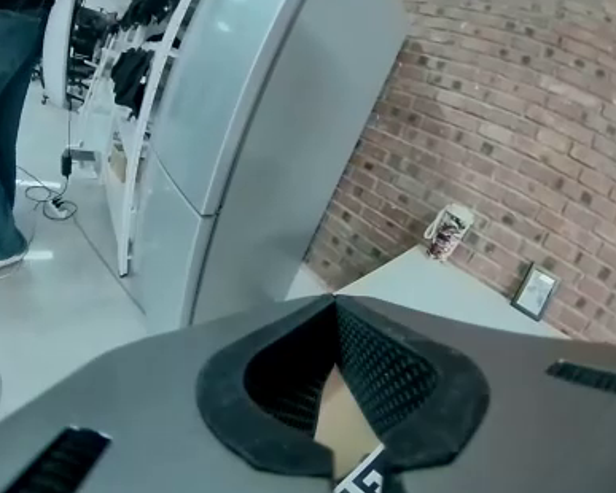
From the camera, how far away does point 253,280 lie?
2.918ft

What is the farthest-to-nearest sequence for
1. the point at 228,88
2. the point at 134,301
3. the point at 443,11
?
the point at 134,301
the point at 443,11
the point at 228,88

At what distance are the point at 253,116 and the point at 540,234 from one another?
0.87 metres

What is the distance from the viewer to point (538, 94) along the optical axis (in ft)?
1.46

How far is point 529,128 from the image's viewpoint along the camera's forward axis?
497mm

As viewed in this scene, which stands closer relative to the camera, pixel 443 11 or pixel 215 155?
pixel 215 155

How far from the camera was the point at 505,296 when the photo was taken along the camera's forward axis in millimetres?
651

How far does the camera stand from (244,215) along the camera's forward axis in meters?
0.64

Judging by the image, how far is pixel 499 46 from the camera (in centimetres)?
46.7

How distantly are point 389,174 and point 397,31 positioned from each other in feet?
1.71

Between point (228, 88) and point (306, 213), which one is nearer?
point (228, 88)

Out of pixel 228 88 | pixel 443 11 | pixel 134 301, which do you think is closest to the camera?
pixel 228 88

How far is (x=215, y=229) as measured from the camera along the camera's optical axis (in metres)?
0.60

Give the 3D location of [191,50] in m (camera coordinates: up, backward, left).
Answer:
(0.548, -0.518, 0.363)

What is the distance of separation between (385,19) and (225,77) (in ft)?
1.75

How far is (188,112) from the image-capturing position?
534 mm

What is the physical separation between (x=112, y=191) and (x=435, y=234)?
1.75 metres

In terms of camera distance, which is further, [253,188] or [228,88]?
[253,188]

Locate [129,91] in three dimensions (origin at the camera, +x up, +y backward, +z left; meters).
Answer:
(0.481, -0.609, 0.629)

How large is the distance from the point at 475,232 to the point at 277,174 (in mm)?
648

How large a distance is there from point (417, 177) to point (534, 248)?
452mm

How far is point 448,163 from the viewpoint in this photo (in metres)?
0.69

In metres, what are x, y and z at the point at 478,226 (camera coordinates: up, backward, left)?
(0.039, -0.670, -0.544)
